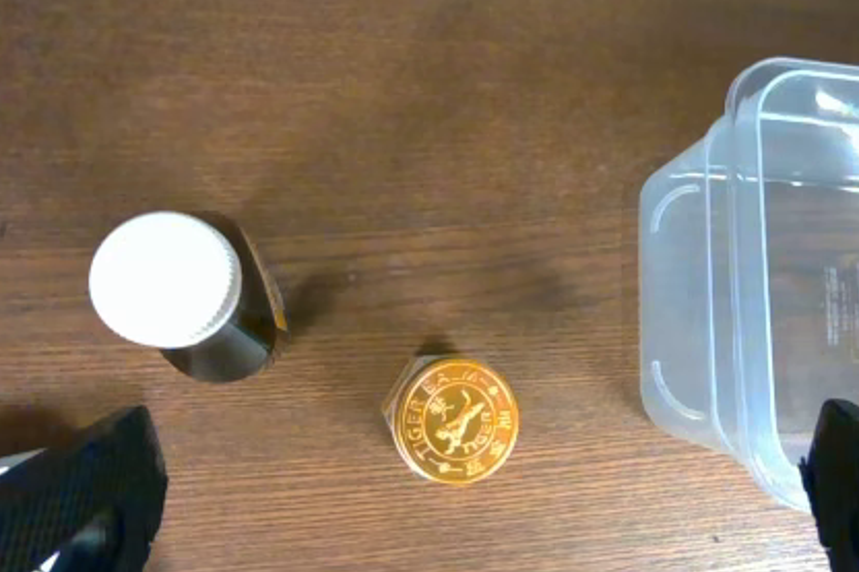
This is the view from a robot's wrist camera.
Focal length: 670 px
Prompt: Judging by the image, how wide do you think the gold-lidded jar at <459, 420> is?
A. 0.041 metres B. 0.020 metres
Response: A. 0.041 metres

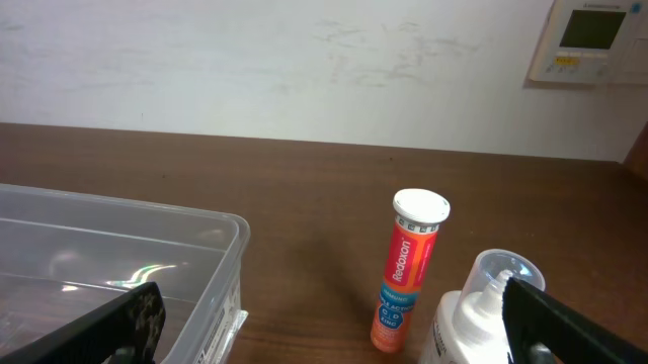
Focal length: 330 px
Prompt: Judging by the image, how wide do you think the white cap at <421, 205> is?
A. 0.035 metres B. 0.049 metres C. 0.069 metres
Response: A. 0.035 metres

